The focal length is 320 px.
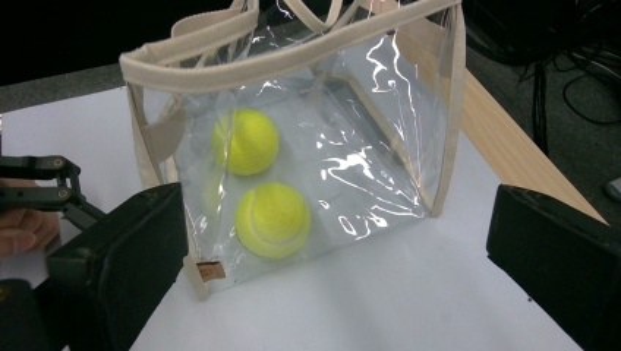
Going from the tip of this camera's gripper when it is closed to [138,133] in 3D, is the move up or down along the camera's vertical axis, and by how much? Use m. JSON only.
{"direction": "up", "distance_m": 0.026}

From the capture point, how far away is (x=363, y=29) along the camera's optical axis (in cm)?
16.4

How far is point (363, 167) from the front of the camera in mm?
357

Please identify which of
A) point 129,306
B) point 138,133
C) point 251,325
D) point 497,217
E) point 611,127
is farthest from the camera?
point 611,127

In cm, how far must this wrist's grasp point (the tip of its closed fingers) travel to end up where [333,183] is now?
23.4

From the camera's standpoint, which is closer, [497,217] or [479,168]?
[497,217]

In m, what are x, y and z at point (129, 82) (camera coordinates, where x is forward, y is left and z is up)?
(0.125, 0.071, 0.037)

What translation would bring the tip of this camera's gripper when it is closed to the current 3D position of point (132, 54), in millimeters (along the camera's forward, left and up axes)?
(22, 84, 58)

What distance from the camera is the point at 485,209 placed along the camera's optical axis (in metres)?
0.339

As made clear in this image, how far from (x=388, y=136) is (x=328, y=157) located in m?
0.078

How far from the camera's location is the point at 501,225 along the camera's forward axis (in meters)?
0.085

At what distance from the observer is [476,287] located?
299 millimetres

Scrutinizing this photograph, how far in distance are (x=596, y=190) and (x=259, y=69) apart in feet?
4.703

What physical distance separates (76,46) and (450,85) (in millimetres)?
1317

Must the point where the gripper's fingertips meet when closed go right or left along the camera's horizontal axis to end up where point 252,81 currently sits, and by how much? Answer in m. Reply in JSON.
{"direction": "left", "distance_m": 0.032}

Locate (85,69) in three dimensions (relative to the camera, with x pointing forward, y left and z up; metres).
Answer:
(1.191, 0.846, 0.398)

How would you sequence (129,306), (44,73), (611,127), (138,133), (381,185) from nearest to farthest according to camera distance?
1. (129,306)
2. (138,133)
3. (381,185)
4. (44,73)
5. (611,127)

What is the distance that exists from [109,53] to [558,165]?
5.606 feet

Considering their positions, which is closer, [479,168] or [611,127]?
[479,168]

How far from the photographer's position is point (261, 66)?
0.130m

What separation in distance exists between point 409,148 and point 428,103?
0.082 metres

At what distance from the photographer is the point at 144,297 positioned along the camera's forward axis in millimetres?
67

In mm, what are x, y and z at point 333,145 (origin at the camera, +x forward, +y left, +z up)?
(370, -27, 34)

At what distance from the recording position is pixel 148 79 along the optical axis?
0.123 meters

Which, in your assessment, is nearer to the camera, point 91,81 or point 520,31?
point 91,81

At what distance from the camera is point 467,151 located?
1.234 ft
